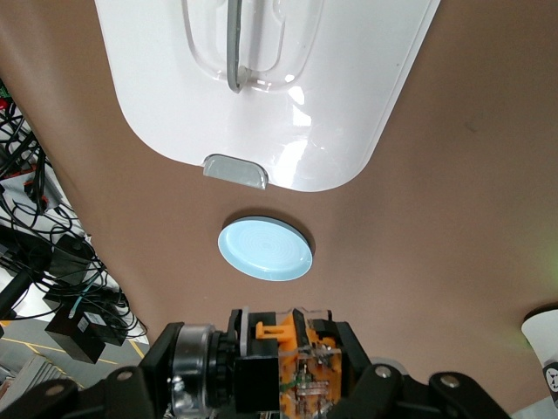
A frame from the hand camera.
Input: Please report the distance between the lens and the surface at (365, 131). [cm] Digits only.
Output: 28.3
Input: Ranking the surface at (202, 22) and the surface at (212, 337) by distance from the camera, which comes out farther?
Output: surface at (202, 22)
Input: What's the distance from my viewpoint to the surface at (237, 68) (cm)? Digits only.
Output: 23.3
